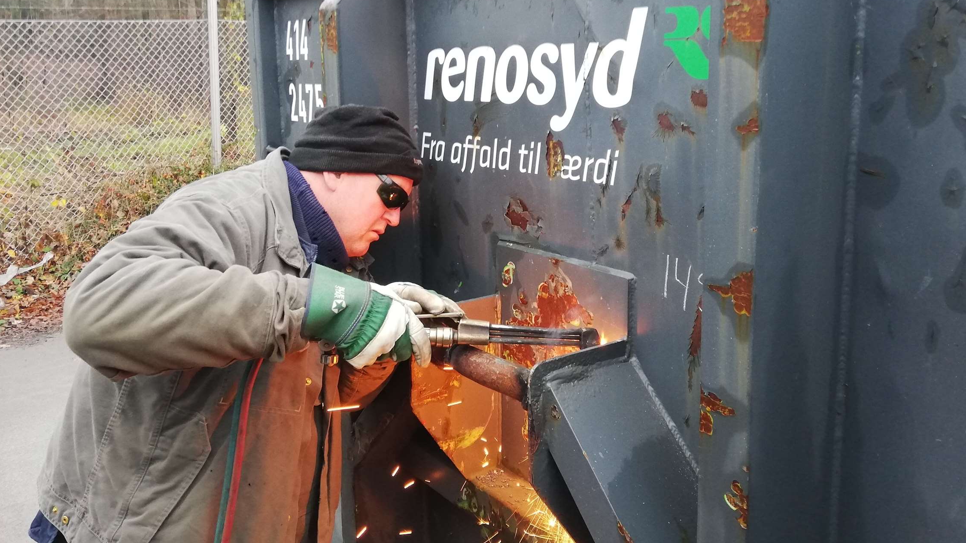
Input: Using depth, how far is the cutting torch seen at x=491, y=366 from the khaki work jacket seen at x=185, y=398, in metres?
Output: 0.50
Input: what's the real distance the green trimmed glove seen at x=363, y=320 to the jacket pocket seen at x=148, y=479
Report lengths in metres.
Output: 0.44
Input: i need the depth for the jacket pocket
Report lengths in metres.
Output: 1.76
